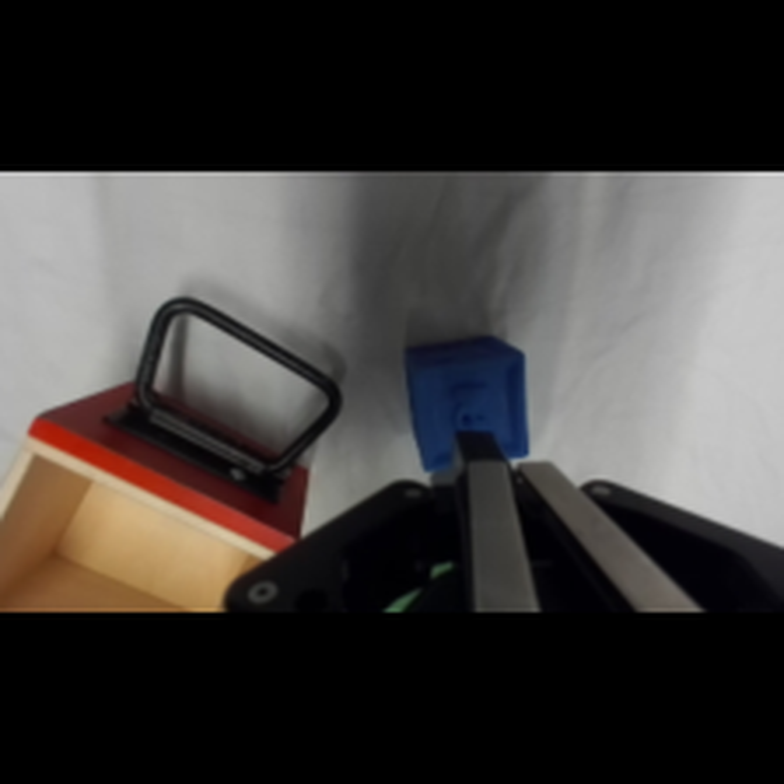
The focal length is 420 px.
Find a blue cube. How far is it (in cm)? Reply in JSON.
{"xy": [467, 400], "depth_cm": 21.0}
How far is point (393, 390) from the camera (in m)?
0.260
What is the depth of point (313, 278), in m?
0.240
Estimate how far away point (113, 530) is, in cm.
26.5
